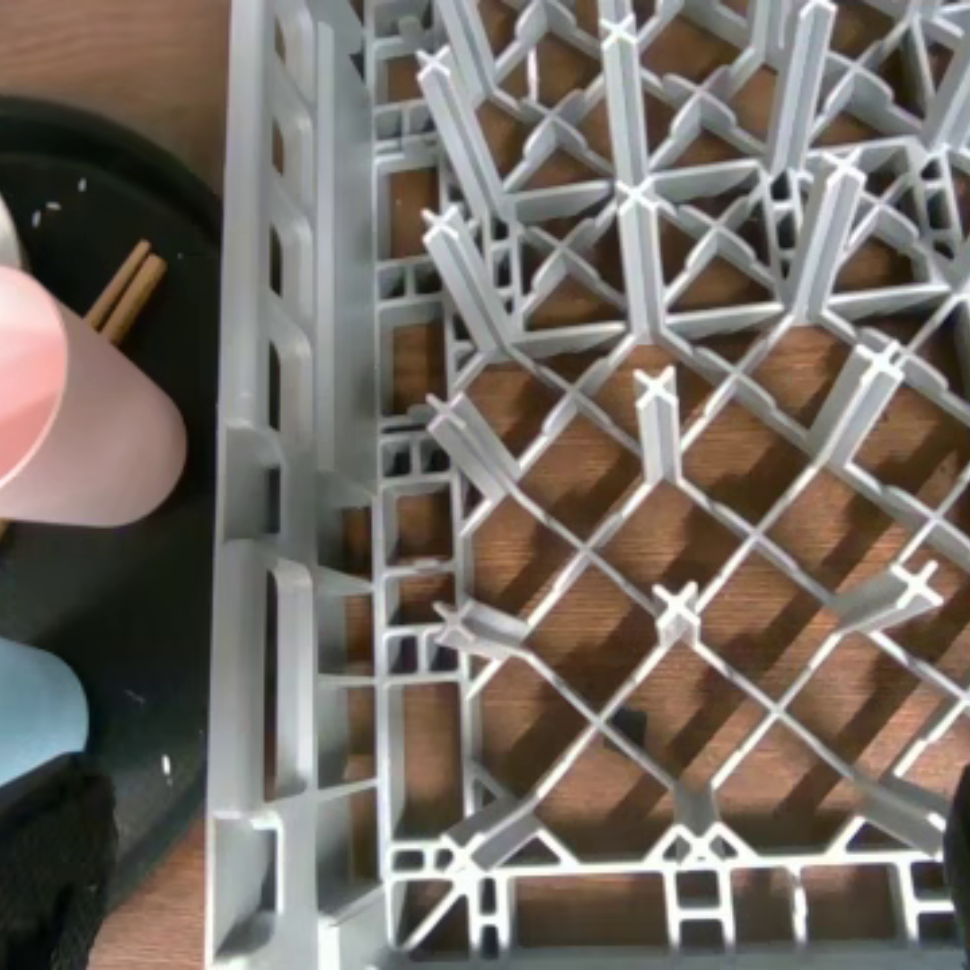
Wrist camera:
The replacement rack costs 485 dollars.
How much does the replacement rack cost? 485 dollars
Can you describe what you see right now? I see a grey plastic dish rack with upright pegs on a wooden surface, next to a round black tray holding a pink cup, a light blue object and some brown sticks.
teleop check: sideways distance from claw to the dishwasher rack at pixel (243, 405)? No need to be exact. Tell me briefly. 7 cm to the left, more or less.
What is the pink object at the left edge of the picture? A pink cup
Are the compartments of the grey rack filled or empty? The rack's compartments in view are empty.
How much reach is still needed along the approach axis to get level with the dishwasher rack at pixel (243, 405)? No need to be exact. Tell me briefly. The dishwasher rack at pixel (243, 405) is 14 cm ahead.
